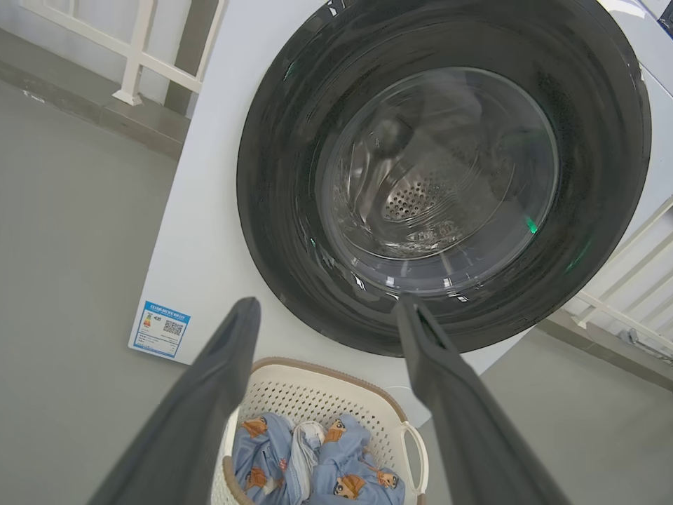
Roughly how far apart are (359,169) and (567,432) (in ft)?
3.665

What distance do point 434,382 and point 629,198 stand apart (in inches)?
18.23

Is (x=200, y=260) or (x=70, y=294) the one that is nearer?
(x=200, y=260)

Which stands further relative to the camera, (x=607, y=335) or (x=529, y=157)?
(x=607, y=335)

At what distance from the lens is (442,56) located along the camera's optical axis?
346 mm

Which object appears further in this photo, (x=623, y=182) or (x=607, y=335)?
(x=607, y=335)

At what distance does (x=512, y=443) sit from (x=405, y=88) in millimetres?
383

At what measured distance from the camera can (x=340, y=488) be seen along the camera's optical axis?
486 mm

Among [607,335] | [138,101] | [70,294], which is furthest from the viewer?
[607,335]

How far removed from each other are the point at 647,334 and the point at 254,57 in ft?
7.608

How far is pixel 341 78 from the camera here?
34.0cm

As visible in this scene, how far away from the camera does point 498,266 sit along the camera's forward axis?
489mm

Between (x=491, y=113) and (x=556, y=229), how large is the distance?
0.569ft

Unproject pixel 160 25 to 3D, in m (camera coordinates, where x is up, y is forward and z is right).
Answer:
(0.678, 0.994, -0.525)

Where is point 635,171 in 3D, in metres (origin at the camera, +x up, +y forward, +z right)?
(0.093, 0.380, 0.342)

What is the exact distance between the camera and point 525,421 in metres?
0.973

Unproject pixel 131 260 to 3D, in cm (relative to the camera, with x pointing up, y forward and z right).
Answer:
(-1.7, 71.0, -42.3)

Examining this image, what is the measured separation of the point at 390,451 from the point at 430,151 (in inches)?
18.30

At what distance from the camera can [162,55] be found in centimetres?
104.0

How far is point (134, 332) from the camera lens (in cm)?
52.3

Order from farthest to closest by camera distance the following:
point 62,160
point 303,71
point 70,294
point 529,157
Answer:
1. point 62,160
2. point 70,294
3. point 529,157
4. point 303,71

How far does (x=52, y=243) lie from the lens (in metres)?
0.649

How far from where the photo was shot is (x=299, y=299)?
1.536 feet
